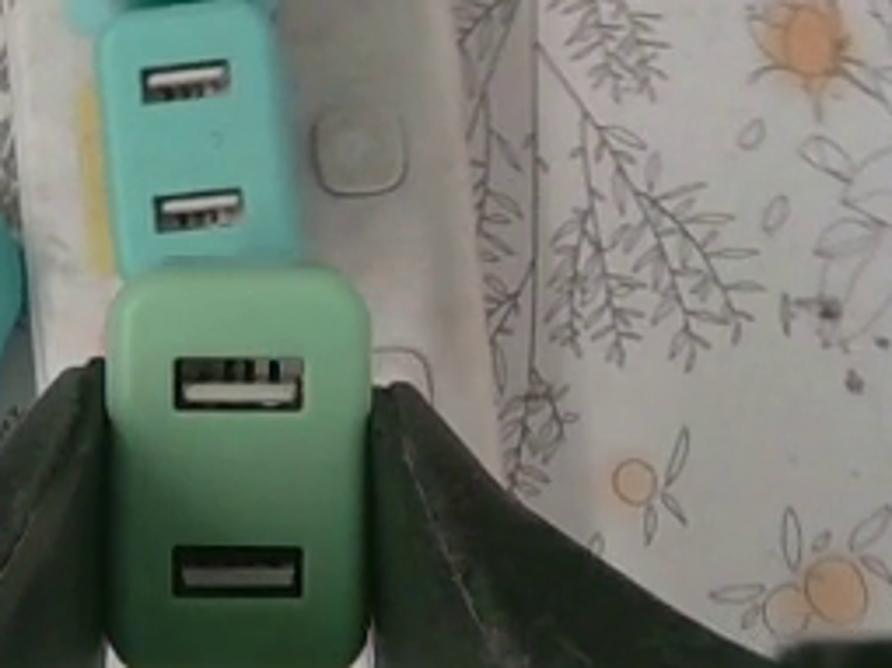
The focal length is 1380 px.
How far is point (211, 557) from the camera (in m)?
0.131
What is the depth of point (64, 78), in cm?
23.9
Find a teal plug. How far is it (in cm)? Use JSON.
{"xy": [197, 141], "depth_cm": 19.1}
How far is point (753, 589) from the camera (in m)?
0.258
